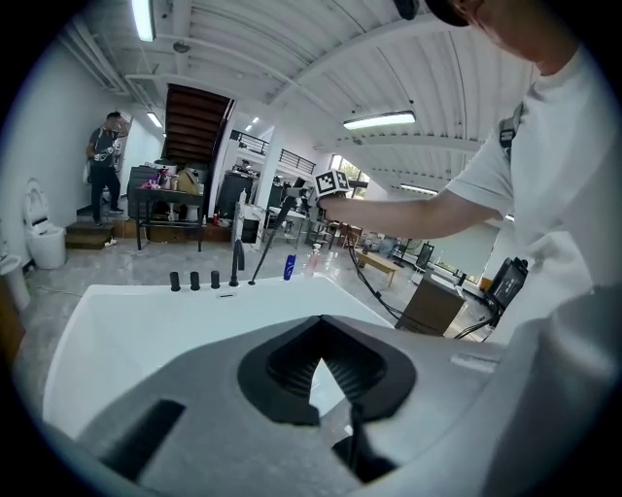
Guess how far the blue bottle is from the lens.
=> 0.94 metres
